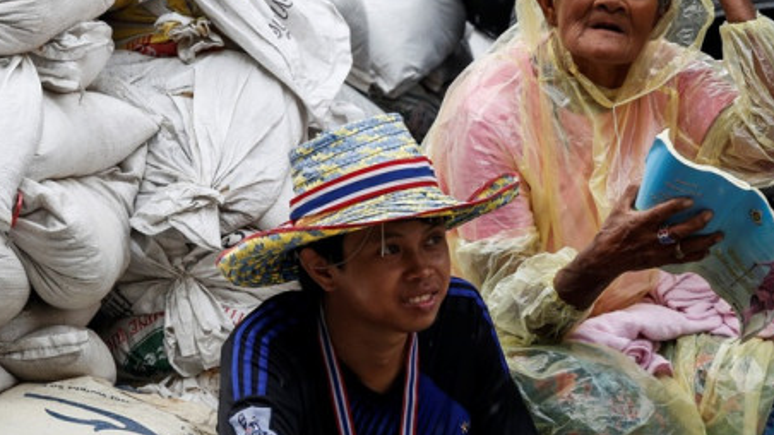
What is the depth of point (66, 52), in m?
3.463
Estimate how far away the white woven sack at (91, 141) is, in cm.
345.9
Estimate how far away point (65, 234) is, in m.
3.283
